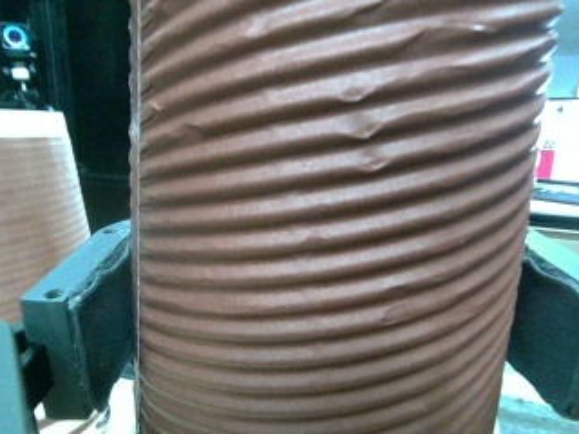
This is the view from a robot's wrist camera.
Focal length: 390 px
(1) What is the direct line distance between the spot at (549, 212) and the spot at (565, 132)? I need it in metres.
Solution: 0.87
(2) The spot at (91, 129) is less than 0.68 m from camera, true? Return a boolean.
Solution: false
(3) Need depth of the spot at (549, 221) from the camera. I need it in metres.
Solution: 1.09
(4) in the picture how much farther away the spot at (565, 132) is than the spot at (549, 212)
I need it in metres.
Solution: 0.63
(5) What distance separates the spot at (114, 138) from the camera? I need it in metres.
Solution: 1.32
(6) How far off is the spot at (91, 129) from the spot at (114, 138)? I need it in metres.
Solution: 0.08
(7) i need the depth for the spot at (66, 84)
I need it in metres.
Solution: 1.20
